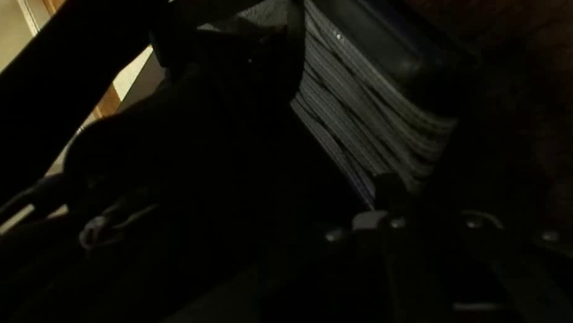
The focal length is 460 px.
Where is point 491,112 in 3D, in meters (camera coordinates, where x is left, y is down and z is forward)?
(-0.085, -0.020, 0.183)

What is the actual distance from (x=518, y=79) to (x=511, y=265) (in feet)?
0.314

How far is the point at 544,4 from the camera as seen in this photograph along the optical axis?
156mm

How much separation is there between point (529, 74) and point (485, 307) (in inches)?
4.30

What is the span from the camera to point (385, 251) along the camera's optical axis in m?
0.105

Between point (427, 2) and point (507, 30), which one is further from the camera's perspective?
point (427, 2)

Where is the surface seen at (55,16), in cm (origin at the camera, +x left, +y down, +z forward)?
(11.0, -6.9, 23.1)

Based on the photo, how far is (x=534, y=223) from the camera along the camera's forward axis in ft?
0.414

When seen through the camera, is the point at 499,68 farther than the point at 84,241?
Yes

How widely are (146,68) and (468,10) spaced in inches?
12.79

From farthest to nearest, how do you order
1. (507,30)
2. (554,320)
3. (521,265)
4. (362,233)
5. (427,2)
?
(427,2), (507,30), (362,233), (521,265), (554,320)

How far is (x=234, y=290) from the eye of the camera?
99mm

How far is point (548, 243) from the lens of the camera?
0.112 meters

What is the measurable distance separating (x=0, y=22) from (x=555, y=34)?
2909 mm

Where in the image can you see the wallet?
(380, 95)

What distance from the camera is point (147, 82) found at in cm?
43.9

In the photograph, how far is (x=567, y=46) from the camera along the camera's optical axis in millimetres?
154

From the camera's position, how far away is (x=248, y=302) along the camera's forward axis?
9.6 cm
